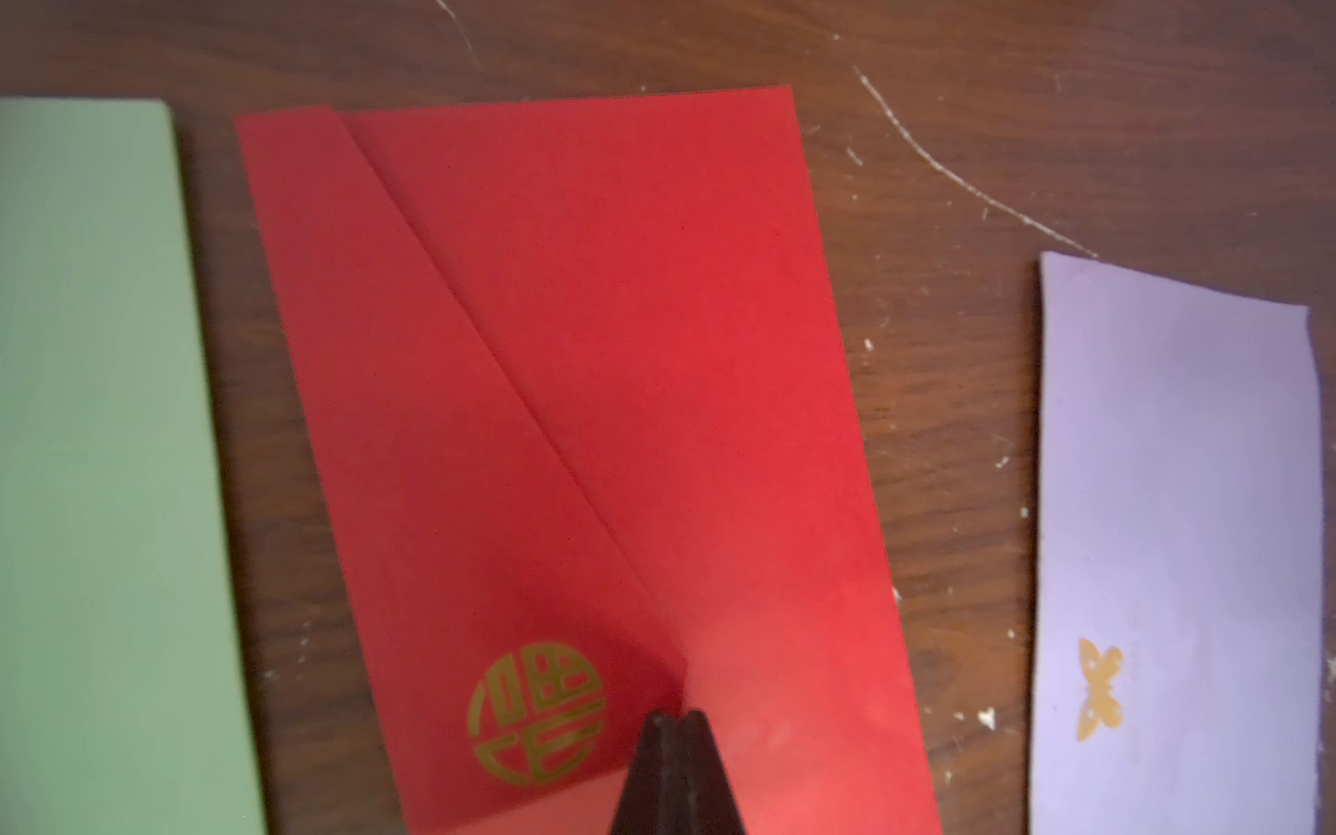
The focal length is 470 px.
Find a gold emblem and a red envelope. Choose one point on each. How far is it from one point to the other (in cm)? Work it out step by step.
Gold emblem: at (536, 712), depth: about 8.8 cm
Red envelope: at (614, 363), depth: about 9.7 cm
Difference in the image plane: about 6.4 cm
Depth difference = 9.7 - 8.8 = 0.9 cm
Distance = sqrt(difference in the image plane^2 + depth difference^2) = sqrt(6.4^2 + 0.9^2) = 6.5 cm
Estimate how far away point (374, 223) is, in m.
0.09
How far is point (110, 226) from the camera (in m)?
0.08
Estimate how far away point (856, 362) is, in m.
0.11
